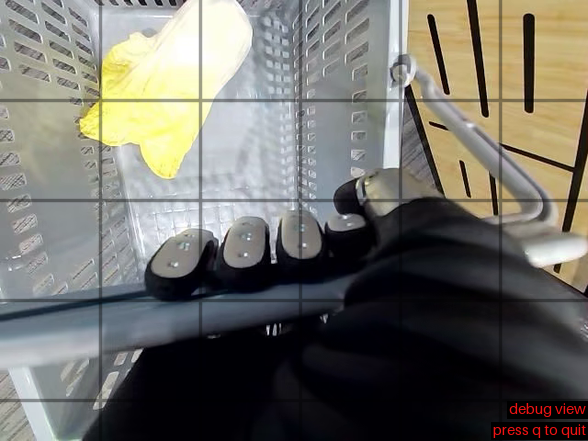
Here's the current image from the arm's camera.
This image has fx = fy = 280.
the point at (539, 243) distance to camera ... 0.10 metres
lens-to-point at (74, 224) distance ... 0.21 metres
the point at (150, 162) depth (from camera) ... 0.30 metres
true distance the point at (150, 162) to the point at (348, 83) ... 0.22 metres
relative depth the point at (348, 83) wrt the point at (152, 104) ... -0.04 metres
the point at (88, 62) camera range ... 0.25 metres
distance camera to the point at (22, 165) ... 0.17 metres
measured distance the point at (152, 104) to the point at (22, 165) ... 0.12 metres
